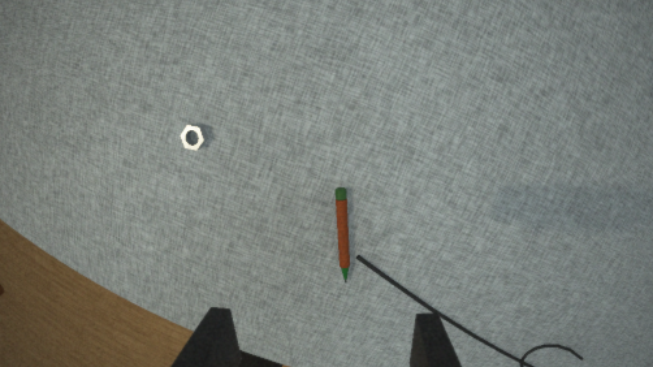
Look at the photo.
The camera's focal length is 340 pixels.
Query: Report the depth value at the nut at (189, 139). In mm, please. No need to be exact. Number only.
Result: 271
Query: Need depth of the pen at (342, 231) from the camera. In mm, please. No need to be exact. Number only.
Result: 278
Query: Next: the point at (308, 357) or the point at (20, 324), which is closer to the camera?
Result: point at (308, 357)
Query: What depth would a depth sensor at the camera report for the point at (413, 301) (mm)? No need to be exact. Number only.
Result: 304
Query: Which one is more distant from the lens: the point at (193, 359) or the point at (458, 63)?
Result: point at (458, 63)
